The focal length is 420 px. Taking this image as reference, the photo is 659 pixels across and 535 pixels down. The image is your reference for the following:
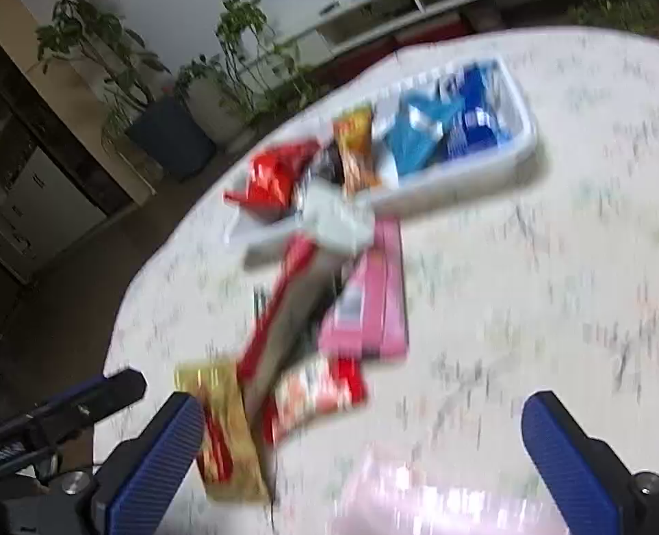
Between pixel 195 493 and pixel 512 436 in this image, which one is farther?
pixel 195 493

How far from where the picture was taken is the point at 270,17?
6.550ft

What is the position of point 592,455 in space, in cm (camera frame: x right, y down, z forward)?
(5.6, 4.0, 7.0)

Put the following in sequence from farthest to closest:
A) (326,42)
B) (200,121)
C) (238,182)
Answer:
(200,121) > (326,42) > (238,182)

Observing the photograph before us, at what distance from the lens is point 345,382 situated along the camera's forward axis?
0.221m

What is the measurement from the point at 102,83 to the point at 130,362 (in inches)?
111.83

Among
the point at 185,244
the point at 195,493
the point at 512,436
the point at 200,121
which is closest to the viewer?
the point at 512,436

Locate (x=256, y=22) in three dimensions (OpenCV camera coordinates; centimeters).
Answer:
(-40.6, -129.1, 192.2)

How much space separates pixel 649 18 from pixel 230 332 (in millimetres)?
1855

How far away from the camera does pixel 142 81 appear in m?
2.306

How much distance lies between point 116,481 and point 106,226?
3739 mm

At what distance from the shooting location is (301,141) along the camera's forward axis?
1.365 feet

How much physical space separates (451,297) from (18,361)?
3.678 metres

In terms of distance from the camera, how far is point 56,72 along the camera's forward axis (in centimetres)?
233.6

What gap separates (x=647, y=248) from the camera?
0.175 meters

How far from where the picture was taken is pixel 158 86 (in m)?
2.325

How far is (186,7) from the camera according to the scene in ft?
6.557

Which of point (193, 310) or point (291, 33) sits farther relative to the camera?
point (291, 33)

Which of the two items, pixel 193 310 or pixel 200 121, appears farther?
pixel 200 121

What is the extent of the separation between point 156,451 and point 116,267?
8.699 ft

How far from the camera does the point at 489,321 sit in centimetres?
20.7

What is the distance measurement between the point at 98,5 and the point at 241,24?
3.678ft

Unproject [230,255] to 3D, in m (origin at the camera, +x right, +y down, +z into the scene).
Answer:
(-0.108, -0.013, 0.448)
